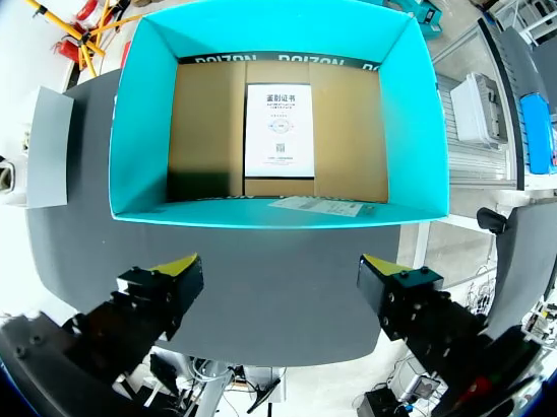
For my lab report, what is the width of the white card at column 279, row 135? Roughly 11.1 cm
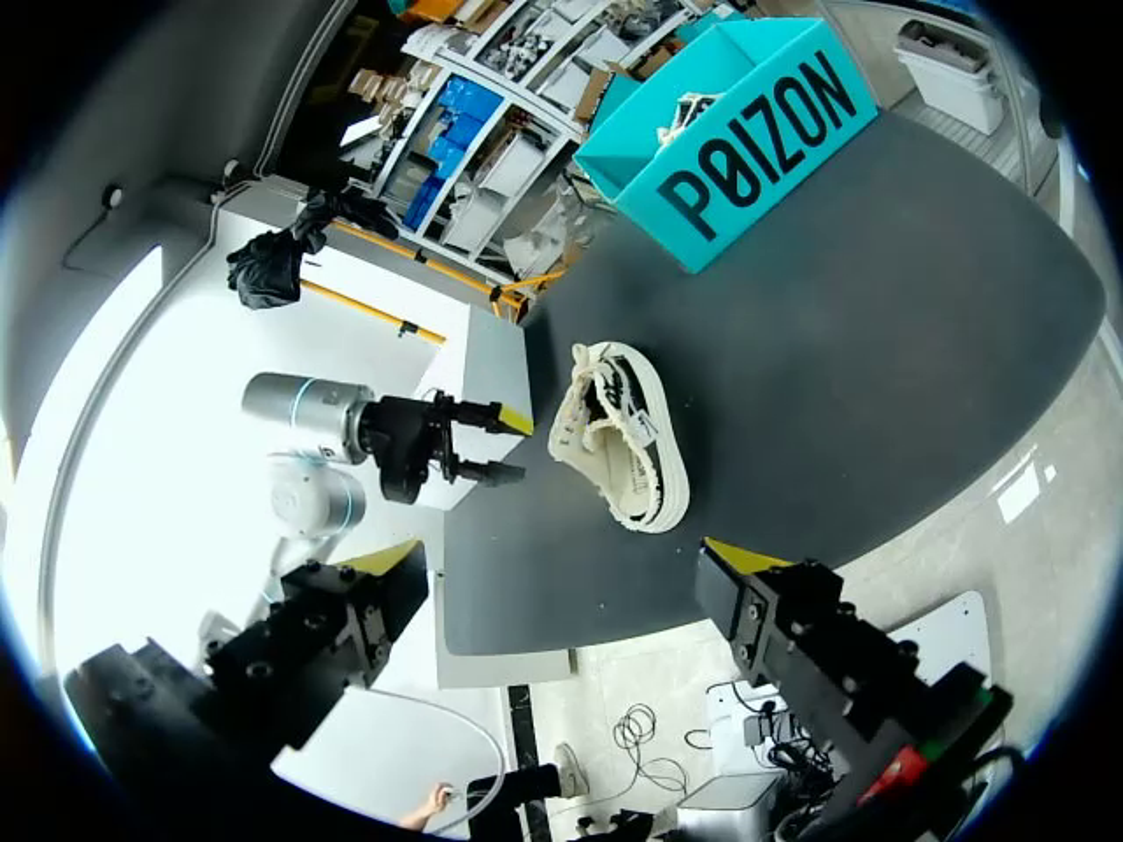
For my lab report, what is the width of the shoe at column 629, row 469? Roughly 12.7 cm
